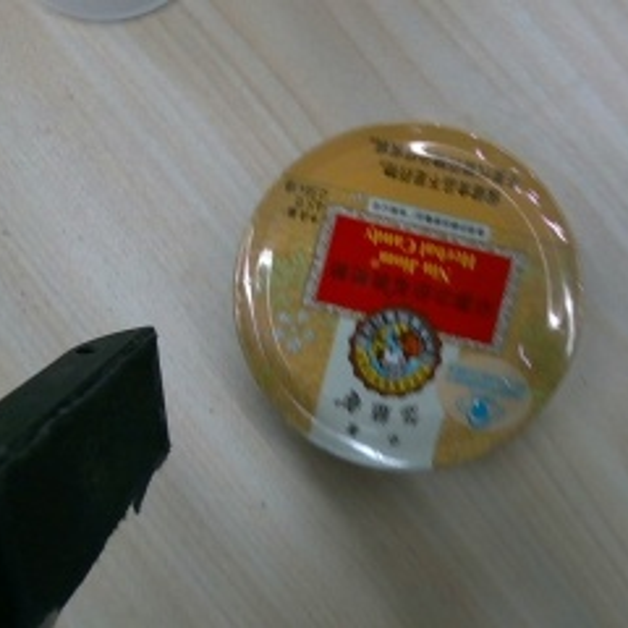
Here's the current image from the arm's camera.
Prompt: What's the round tin at pixel x=409, y=273's width?
Response: 7.1cm

